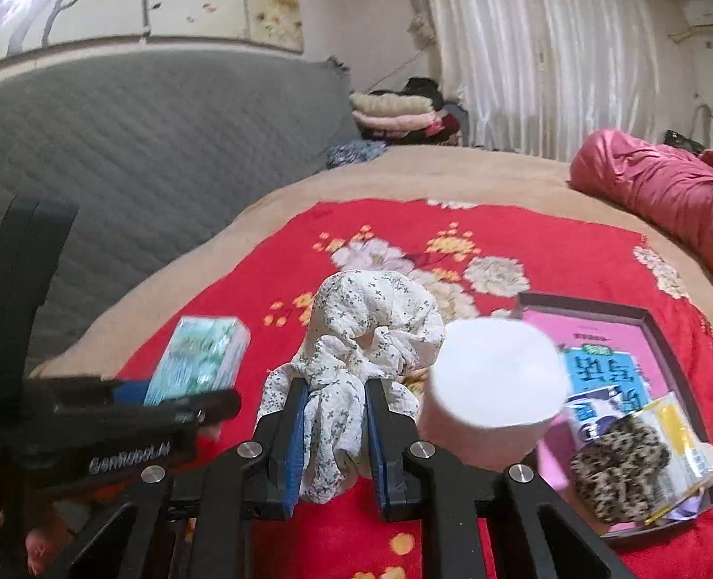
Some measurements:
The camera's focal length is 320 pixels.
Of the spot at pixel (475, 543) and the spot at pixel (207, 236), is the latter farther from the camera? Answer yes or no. yes
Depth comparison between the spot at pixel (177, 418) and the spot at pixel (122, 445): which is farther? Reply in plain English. My answer is the spot at pixel (177, 418).
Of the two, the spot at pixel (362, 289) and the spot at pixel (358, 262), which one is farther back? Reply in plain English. It would be the spot at pixel (358, 262).
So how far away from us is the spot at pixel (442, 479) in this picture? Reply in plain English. I'd say 6.5 cm.
